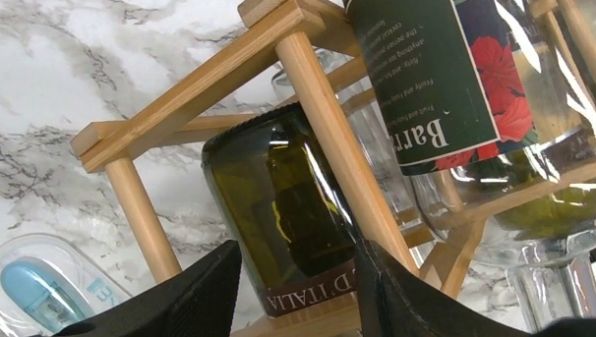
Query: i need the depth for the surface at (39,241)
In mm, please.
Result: Approx. 327 millimeters.
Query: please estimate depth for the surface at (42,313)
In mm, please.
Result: Approx. 303 millimeters.
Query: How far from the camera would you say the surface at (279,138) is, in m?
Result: Approx. 0.170 meters.
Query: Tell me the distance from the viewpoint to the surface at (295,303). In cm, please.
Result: Approx. 16.7 centimeters.
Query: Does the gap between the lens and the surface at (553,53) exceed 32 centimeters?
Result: No.
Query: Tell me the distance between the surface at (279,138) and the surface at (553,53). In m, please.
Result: Approx. 0.098 meters.
